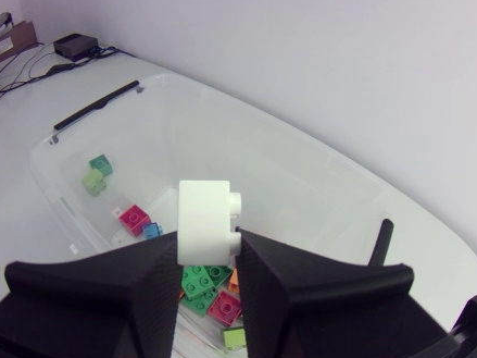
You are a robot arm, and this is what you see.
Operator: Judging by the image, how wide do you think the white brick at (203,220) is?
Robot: 0.020 m
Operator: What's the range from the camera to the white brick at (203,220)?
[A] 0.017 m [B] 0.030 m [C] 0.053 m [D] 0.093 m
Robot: [D]
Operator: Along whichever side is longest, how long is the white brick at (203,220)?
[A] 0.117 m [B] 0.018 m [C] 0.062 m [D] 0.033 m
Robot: [D]
